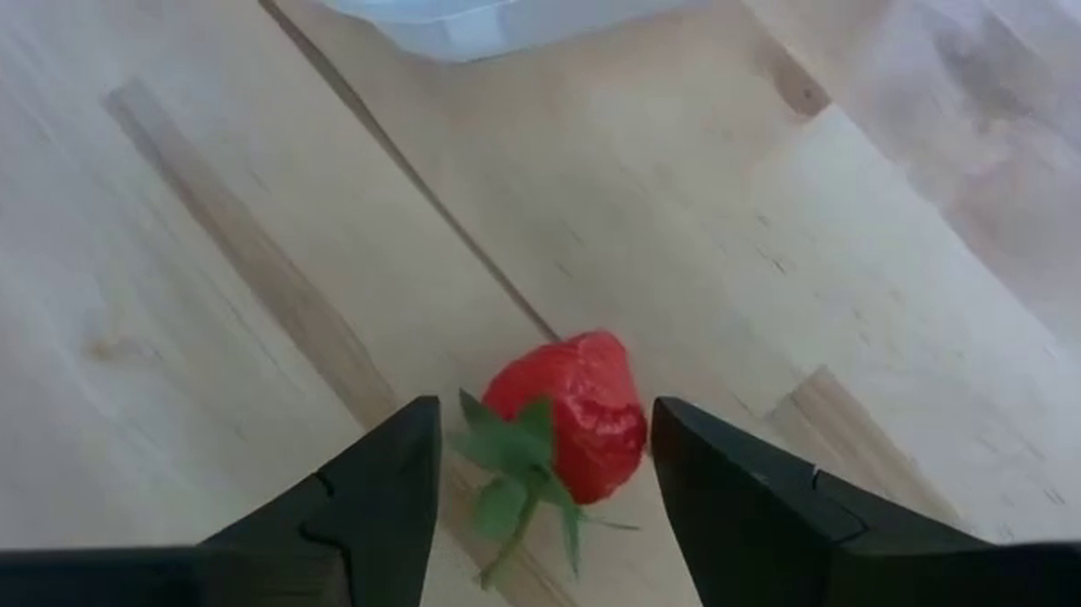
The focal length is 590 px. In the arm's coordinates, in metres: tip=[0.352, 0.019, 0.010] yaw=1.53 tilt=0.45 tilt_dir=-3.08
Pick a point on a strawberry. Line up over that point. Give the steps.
Strawberry: at (555, 438)
Where the gripper would land: (563, 422)
Offset right in the image ≈ -0.002 m
Offset up in the image ≈ -0.003 m
Image right, in the arm's axes = (cos(yaw), sin(yaw)) = (cos(1.53), sin(1.53)) = (0.041, 0.999)
Image up, in the arm's axes = (-sin(yaw), cos(yaw)) = (-0.999, 0.041)
Move = offset right × image right + offset up × image up = -0.002 × (0.041, 0.999) + (-0.003) × (-0.999, 0.041) = (0.003, -0.002) m
Goal = tip + move = (0.352, 0.019) + (0.003, -0.002) = (0.355, 0.017) m
Length of the move = √(0.003² + (-0.002)²) = 0.004 m
Lined up already (within 0.02 m)? 0.004 < 0.02, so yes
